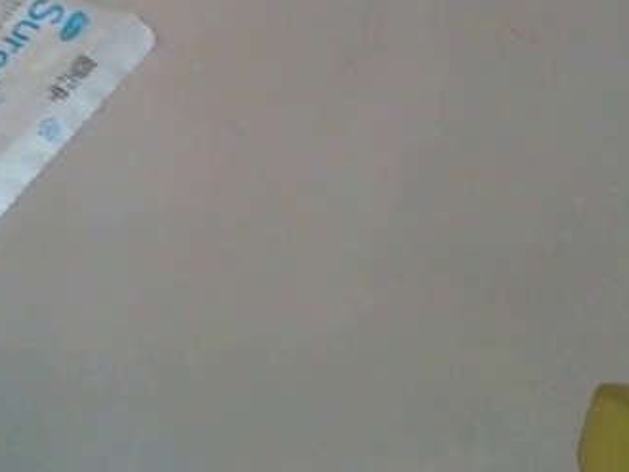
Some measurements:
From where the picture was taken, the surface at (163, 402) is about 6.9 in away.
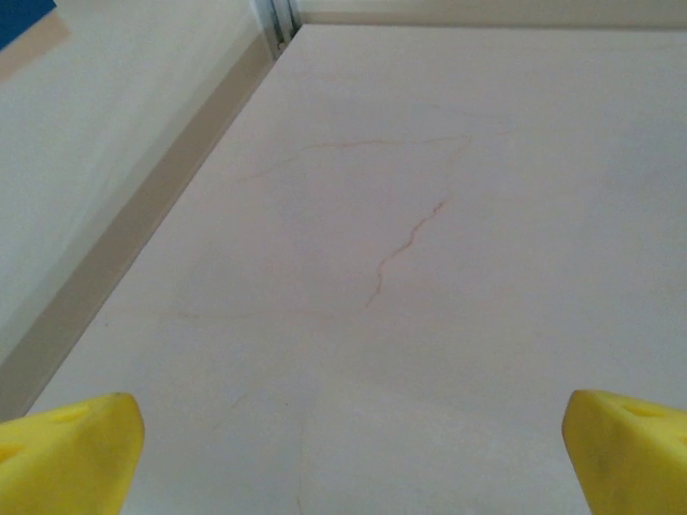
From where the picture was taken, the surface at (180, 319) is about 10.8 in away.
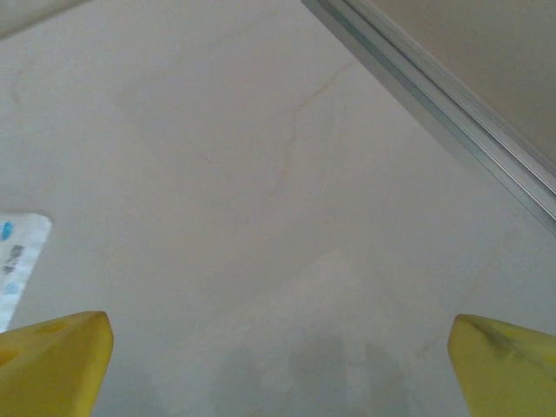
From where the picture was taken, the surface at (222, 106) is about 10.0 in away.
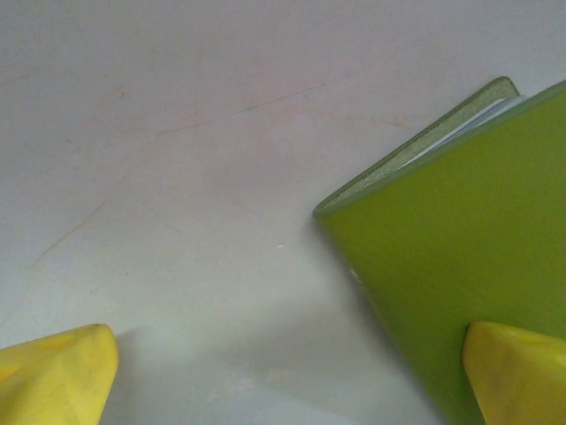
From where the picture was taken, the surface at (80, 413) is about 3.2 in away.
